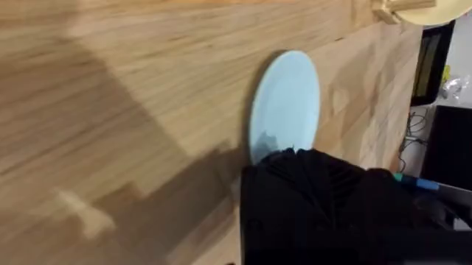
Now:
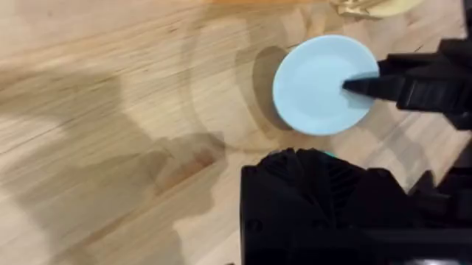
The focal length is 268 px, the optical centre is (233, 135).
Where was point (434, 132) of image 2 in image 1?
[389, 139]
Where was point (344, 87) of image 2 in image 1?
moved
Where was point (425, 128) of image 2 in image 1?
[386, 136]
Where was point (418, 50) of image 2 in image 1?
[398, 61]
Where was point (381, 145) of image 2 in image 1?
[364, 153]
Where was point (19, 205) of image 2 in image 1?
out of view
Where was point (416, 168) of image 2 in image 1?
hidden
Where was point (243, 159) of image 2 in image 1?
hidden
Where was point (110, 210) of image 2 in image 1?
out of view
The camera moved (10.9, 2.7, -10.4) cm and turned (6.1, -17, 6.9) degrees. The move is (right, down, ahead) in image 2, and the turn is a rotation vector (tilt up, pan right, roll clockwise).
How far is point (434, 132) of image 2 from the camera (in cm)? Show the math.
Match in image 1: (389, 139)
Lens distortion: small
Without the rotation = (389, 139) rotated by (-6.1, 17, -6.9) degrees = (524, 143)
Shift in x = 524 - 434 = 90 px
Pixels from centre = 524 - 233 = 291 px
Depth = (focal length × move right - pixels from centre × move ahead) / shift = (268 × 10.9 - 291 × (-10.4)) / 90 = (2921.2 - (-3026.4)) / 90 = 5947.6 / 90 = 66.1 cm
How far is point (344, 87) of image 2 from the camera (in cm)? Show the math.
Match in image 1: it moved, so can't triangulate
Estimated depth ≈ 29.1 cm
